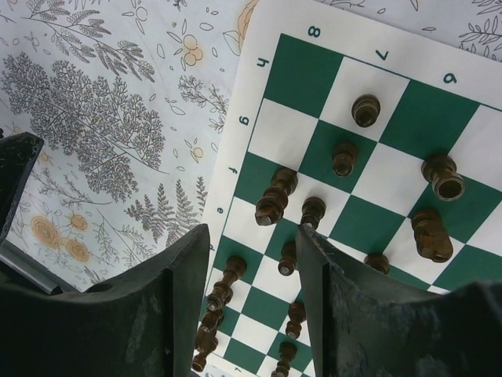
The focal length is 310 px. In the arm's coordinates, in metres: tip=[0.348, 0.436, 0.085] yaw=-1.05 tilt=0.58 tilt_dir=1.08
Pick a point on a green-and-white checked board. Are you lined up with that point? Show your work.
Green-and-white checked board: pixel (312, 56)
Spot straight below the gripper: (260, 218)
Error right in the image ≈ 0.014 m
Error up in the image ≈ 0.079 m
Image right, in the arm's axes = (cos(yaw), sin(yaw)) = (cos(-1.05), sin(-1.05)) = (0.498, -0.867)
Image up, in the arm's axes = (-sin(yaw), cos(yaw)) = (0.867, 0.498)
Move = error right · image right + error up · image up = 0.014 · (0.498, -0.867) + 0.079 · (0.867, 0.498) = (0.075, 0.027) m
Target = tip + move = (0.348, 0.436) + (0.075, 0.027) = (0.423, 0.463) m
Distance to move = √(0.075² + 0.027²) = 0.080 m
Lined up (within 0.02 m)? 0.080 ≥ 0.02, so no
